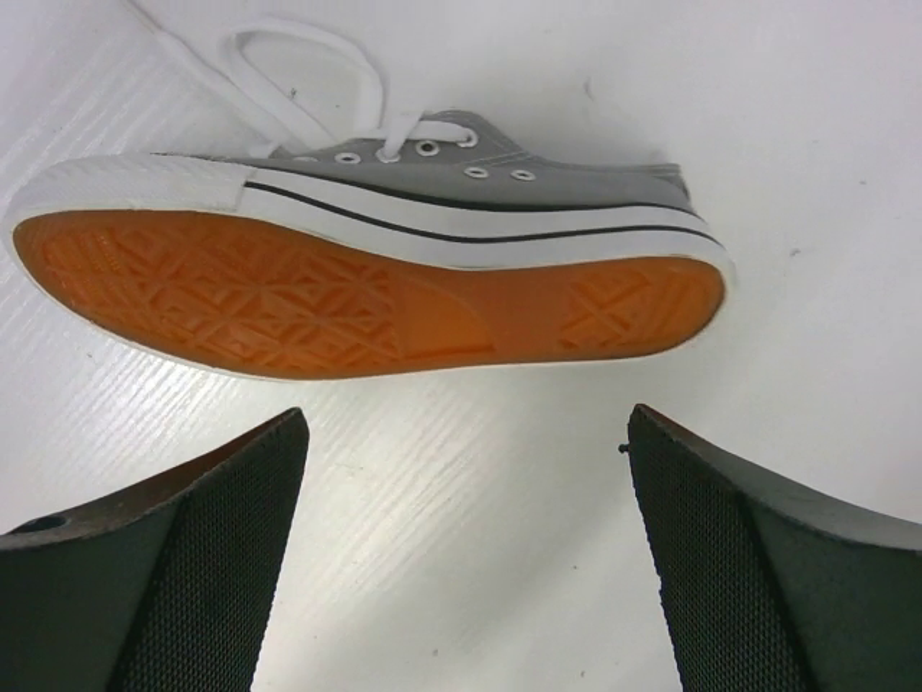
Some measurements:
Q: Hey, can you tell me if the grey shoe is narrower than 4 cm? True or false?
A: false
Q: What horizontal direction, left or right, takes the grey shoe to the outsole in this picture?
A: left
